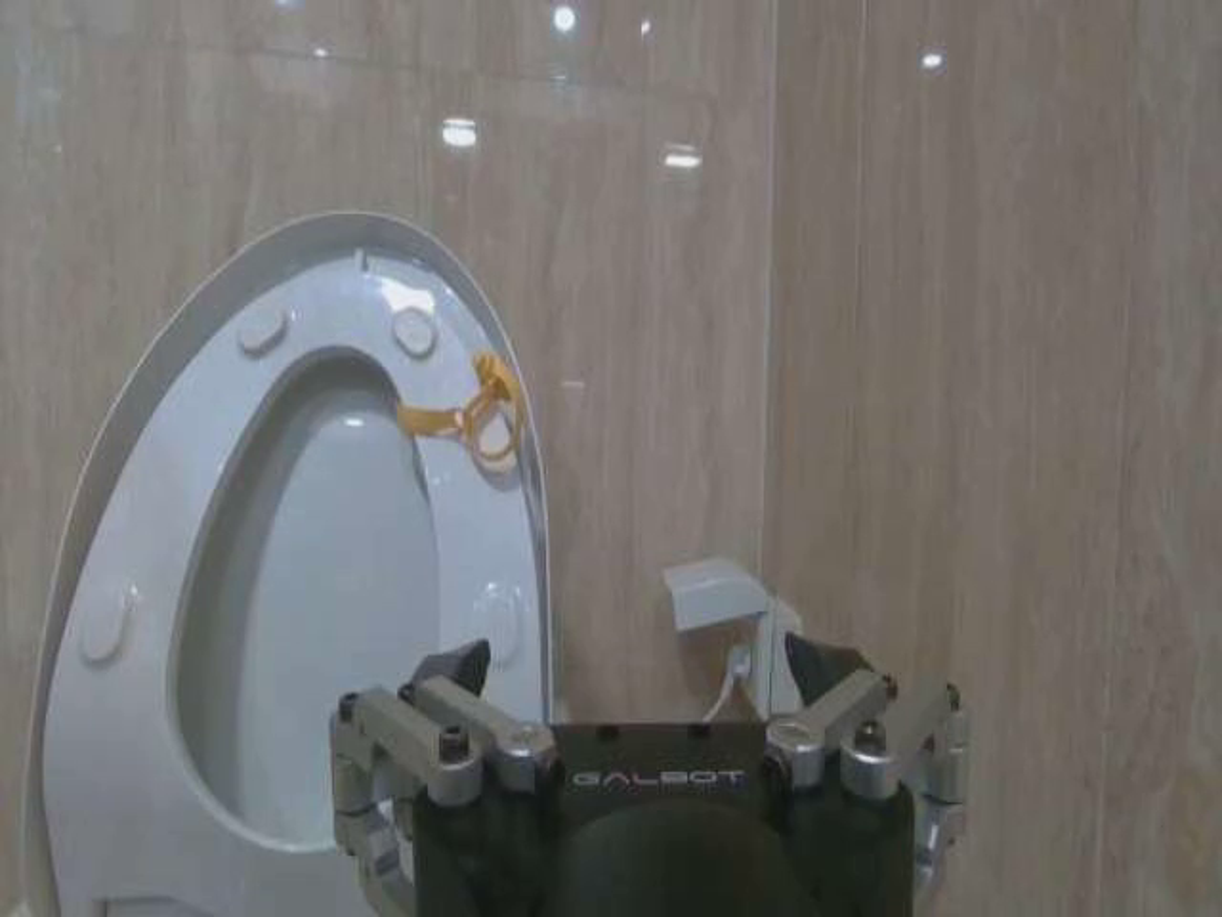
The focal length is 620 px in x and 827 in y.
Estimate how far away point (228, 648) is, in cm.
51.2
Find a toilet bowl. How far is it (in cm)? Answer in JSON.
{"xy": [273, 549], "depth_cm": 54.5}
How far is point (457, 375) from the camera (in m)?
0.535
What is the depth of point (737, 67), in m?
0.862
